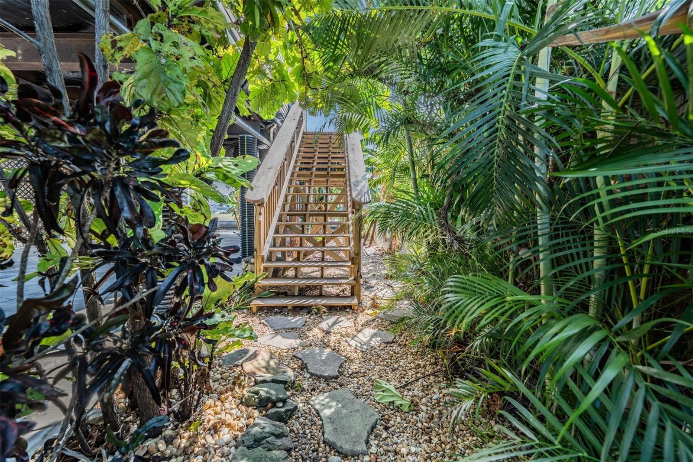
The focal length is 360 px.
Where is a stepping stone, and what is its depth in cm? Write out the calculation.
Location: (344, 420)
Edges: (326, 392), (367, 452)
Apparent size = sqrt((367 - 326)^2 + (452 - 392)^2) = 73 px
Actual size: about 42.3 cm
Depth = focal length * actual size / apparent size = 360 * 42.3 / 73 = 208.6 cm
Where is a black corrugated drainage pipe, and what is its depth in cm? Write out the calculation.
Location: (245, 205)
Edges: (245, 257), (248, 135)
Apparent size = sqrt((248 - 245)^2 + (257 - 135)^2) = 122 px
Actual size: about 167.0 cm
Depth = focal length * actual size / apparent size = 360 * 167.0 / 122 = 492.8 cm
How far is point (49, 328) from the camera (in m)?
1.152
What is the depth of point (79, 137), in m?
1.203
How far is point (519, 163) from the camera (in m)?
1.676
